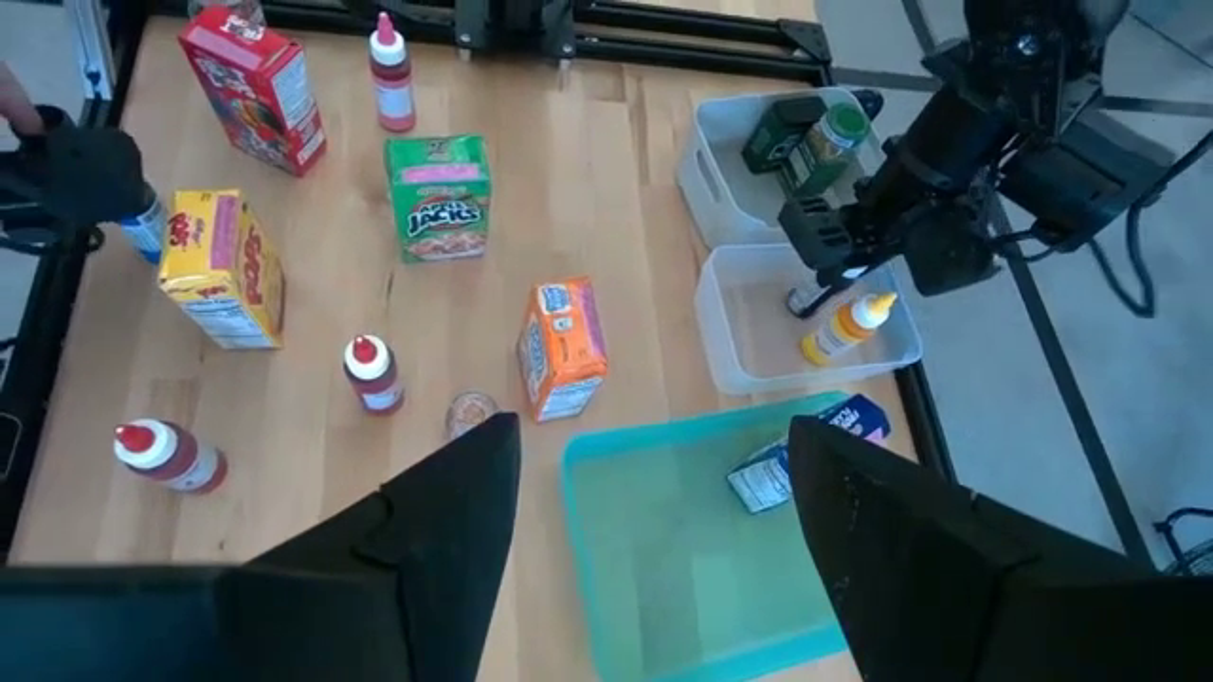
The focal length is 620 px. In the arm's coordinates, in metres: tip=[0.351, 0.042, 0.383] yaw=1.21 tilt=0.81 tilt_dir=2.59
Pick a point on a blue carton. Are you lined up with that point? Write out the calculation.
Blue carton: pixel (766, 478)
Going straight down, the gripper lands at: (516, 575)
Offset right in the image ~ 0.178 m
Offset up in the image ~ 0.067 m
Image right, in the arm's axes = (cos(yaw), sin(yaw)) = (cos(1.21), sin(1.21)) = (0.353, 0.936)
Image up, in the arm's axes = (-sin(yaw), cos(yaw)) = (-0.936, 0.353)
Move = offset right * image right + offset up * image up = 0.178 * (0.353, 0.936) + 0.067 * (-0.936, 0.353) = (0.000, 0.190) m
Goal = tip + move = (0.351, 0.042) + (0.000, 0.190) = (0.351, 0.232) m
Length of the move = sqrt(0.000**2 + 0.190**2) = 0.190 m
Lined up (within 0.02 m)? 0.190 >= 0.02, so no
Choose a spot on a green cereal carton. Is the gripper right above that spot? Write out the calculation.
Green cereal carton: pixel (440, 196)
Going straight down, the gripper lands at: (516, 575)
Offset right in the image ~ -0.079 m
Offset up in the image ~ 0.259 m
Image right, in the arm's axes = (cos(yaw), sin(yaw)) = (cos(1.21), sin(1.21)) = (0.353, 0.936)
Image up, in the arm's axes = (-sin(yaw), cos(yaw)) = (-0.936, 0.353)
Move = offset right * image right + offset up * image up = -0.079 * (0.353, 0.936) + 0.259 * (-0.936, 0.353) = (-0.270, 0.017) m
Goal = tip + move = (0.351, 0.042) + (-0.270, 0.017) = (0.081, 0.059) m
Length of the move = sqrt((-0.270)**2 + 0.017**2) = 0.271 m
Lined up (within 0.02 m)? 0.271 >= 0.02, so no
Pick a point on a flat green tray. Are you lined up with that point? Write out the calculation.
Flat green tray: pixel (645, 550)
Going straight down, the gripper lands at: (516, 575)
Offset right in the image ~ 0.101 m
Offset up in the image ~ 0.021 m
Image right, in the arm's axes = (cos(yaw), sin(yaw)) = (cos(1.21), sin(1.21)) = (0.353, 0.936)
Image up, in the arm's axes = (-sin(yaw), cos(yaw)) = (-0.936, 0.353)
Move = offset right * image right + offset up * image up = 0.101 * (0.353, 0.936) + 0.021 * (-0.936, 0.353) = (0.016, 0.102) m
Goal = tip + move = (0.351, 0.042) + (0.016, 0.102) = (0.367, 0.144) m
Length of the move = sqrt(0.016**2 + 0.102**2) = 0.103 m
Lined up (within 0.02 m)? 0.103 >= 0.02, so no
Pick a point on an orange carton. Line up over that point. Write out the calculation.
Orange carton: pixel (563, 349)
Going straight down, the gripper lands at: (516, 575)
Offset right in the image ~ 0.015 m
Offset up in the image ~ 0.134 m
Image right, in the arm's axes = (cos(yaw), sin(yaw)) = (cos(1.21), sin(1.21)) = (0.353, 0.936)
Image up, in the arm's axes = (-sin(yaw), cos(yaw)) = (-0.936, 0.353)
Move = offset right * image right + offset up * image up = 0.015 * (0.353, 0.936) + 0.134 * (-0.936, 0.353) = (-0.120, 0.061) m
Goal = tip + move = (0.351, 0.042) + (-0.120, 0.061) = (0.231, 0.103) m
Length of the move = sqrt((-0.120)**2 + 0.061**2) = 0.135 m
Lined up before moving (within 0.02 m)? 0.135 >= 0.02, so no
